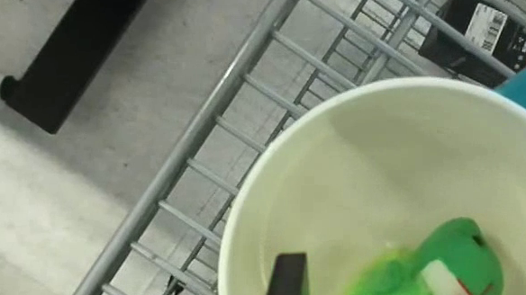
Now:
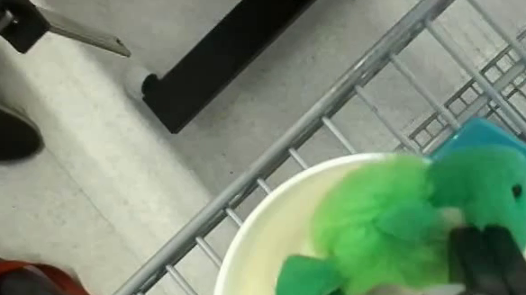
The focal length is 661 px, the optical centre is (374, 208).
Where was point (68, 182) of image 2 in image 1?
out of view
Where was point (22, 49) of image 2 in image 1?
out of view
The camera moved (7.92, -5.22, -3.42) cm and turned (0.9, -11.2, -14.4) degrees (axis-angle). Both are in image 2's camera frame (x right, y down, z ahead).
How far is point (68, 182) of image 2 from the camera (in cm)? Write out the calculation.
In image 1: out of view, so can't triangulate
Depth by eye ≈ 104.1 cm
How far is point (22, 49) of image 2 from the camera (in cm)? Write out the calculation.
In image 1: out of view, so can't triangulate
Depth by eye ≈ 35.7 cm
